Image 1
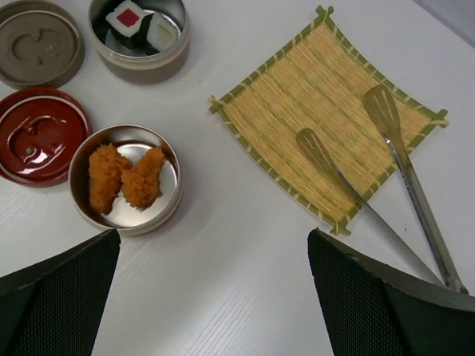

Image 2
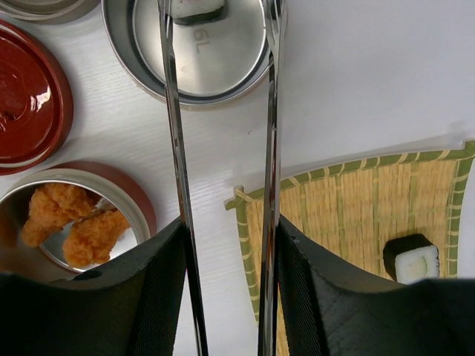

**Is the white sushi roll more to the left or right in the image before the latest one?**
Left.

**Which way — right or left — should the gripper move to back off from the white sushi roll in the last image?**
Left.

